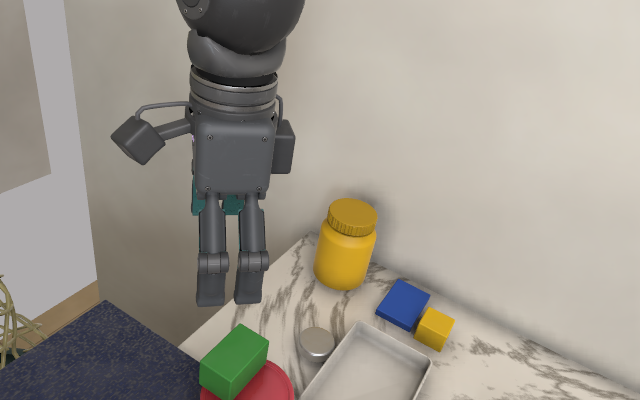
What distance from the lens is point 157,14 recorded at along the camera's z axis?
88.8cm

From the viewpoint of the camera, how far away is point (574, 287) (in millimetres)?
699

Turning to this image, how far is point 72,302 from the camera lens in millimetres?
1836

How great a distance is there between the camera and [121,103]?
3.423 ft

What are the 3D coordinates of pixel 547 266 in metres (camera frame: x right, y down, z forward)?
(0.330, 0.097, 0.706)

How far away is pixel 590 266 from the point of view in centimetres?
67.4

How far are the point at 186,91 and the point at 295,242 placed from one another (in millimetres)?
357

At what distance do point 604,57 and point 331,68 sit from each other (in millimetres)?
366

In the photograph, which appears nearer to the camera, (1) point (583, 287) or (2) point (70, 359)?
(2) point (70, 359)

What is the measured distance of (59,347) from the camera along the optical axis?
61.2cm

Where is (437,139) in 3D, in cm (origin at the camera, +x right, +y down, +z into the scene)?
(17.2, -8.9, 71.2)

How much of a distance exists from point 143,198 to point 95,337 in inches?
21.96

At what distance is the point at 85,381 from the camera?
57.9cm

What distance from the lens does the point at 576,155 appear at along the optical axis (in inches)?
24.60

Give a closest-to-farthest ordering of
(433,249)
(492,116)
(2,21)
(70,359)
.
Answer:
(70,359) < (492,116) < (433,249) < (2,21)

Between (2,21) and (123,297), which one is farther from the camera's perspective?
(2,21)

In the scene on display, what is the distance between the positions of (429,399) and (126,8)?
0.855 m

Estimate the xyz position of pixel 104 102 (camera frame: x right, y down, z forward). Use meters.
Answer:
(-0.474, -0.215, 1.071)

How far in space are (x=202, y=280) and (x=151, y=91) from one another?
2.355ft

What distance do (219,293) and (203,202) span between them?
12.6 centimetres

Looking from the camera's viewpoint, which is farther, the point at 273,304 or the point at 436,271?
the point at 436,271

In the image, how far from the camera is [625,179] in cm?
60.7

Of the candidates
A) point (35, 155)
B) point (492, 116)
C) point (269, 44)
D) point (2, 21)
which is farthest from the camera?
point (35, 155)
